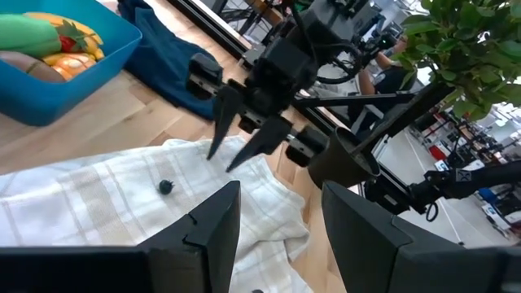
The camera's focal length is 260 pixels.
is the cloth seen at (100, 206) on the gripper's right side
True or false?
False.

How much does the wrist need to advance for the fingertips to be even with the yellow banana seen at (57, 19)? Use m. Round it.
Roughly 0.27 metres.

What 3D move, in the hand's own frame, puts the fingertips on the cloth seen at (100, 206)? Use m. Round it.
Left by 0.15 metres, down by 0.07 metres, forward by 0.10 metres.

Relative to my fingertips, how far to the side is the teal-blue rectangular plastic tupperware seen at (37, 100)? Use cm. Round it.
Left by 21 centimetres.

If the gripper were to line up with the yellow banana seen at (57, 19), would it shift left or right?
Left.

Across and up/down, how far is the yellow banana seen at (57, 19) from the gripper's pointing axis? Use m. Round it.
Left by 0.27 metres, up by 0.10 metres.

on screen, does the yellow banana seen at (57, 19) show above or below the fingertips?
Above.

